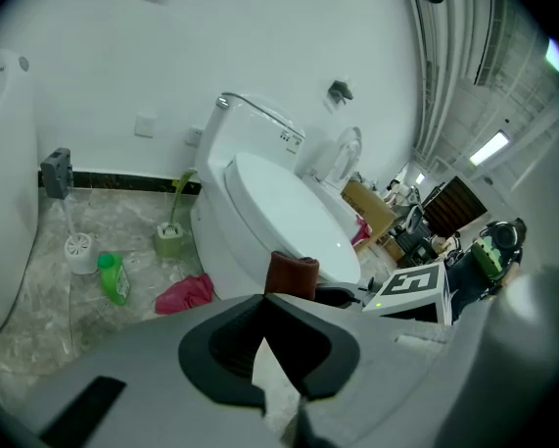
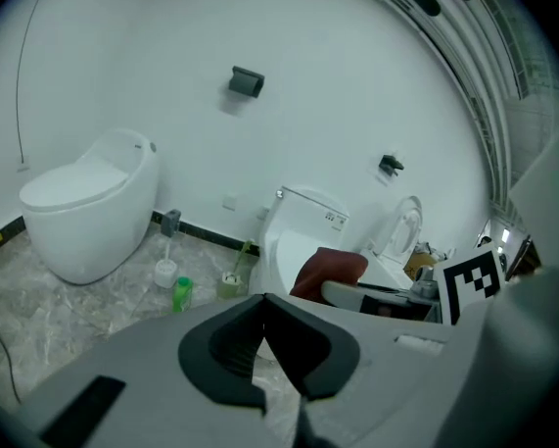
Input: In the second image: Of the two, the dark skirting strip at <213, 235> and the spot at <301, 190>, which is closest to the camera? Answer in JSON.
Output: {"result": "spot at <301, 190>"}
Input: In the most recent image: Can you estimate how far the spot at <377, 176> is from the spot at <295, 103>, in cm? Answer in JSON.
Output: {"result_cm": 82.8}
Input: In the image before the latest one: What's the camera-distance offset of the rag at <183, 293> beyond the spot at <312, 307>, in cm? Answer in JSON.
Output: {"result_cm": 33.5}
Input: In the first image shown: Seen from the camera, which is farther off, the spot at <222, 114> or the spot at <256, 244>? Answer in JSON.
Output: {"result": "spot at <222, 114>"}
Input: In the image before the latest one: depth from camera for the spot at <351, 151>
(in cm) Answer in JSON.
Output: {"result_cm": 113.5}
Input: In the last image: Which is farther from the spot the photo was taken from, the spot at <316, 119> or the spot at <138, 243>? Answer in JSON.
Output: {"result": "spot at <316, 119>"}
